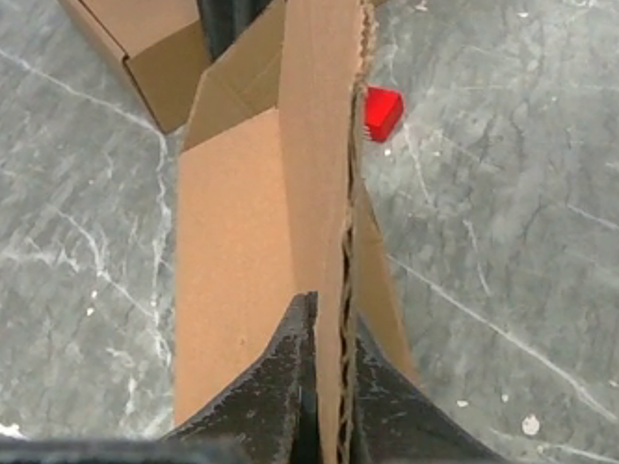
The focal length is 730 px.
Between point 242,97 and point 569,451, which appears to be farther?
point 242,97

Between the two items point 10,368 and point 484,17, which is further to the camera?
point 484,17

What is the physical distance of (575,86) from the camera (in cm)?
39.7

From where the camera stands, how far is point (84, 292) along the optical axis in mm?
393

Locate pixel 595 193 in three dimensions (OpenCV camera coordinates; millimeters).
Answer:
(140, -19, 350)

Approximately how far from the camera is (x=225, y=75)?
0.33 meters

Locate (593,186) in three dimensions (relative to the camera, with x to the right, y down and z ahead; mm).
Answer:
(140, -22, 353)

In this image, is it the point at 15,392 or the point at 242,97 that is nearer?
the point at 242,97

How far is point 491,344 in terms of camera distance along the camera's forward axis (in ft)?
1.03

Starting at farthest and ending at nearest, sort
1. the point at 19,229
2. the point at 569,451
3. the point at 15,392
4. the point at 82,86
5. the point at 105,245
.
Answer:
the point at 82,86, the point at 19,229, the point at 105,245, the point at 15,392, the point at 569,451

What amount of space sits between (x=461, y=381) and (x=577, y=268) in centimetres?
7.7

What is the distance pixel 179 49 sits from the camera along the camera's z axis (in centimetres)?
42.5

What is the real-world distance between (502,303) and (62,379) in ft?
0.71

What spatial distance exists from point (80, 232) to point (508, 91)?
25.7cm

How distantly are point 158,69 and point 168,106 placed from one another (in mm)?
26

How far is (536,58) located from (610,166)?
9.4 centimetres

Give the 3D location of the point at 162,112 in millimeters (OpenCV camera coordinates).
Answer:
(-89, -73, 446)

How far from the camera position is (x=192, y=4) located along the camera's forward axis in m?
0.43

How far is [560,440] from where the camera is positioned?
0.927 feet

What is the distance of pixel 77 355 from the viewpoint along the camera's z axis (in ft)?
1.21

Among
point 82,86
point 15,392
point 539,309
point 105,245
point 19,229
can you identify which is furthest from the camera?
point 82,86

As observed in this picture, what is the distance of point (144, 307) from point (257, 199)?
0.14 metres

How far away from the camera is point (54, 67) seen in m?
0.54
